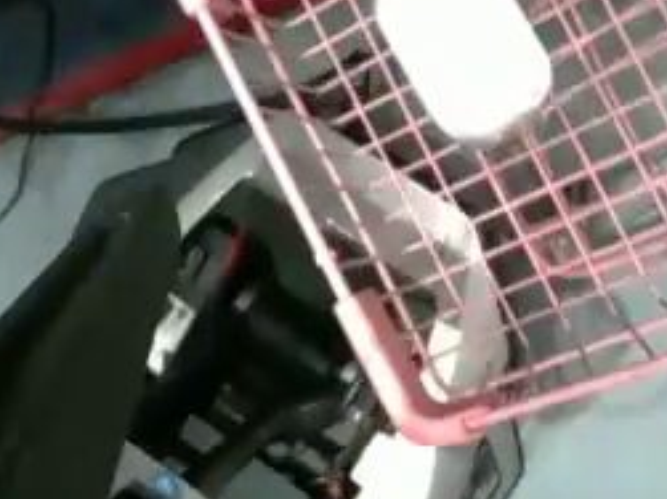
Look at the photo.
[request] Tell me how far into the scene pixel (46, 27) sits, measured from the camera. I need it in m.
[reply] approx. 1.191 m
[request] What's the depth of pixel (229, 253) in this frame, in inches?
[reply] approx. 40.7 in
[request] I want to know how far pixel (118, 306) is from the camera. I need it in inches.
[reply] approx. 4.5 in
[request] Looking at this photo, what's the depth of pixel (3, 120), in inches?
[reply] approx. 50.6 in
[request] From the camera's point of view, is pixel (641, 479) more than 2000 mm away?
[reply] no
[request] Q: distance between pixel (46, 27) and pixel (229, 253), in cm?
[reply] approx. 42.0 cm
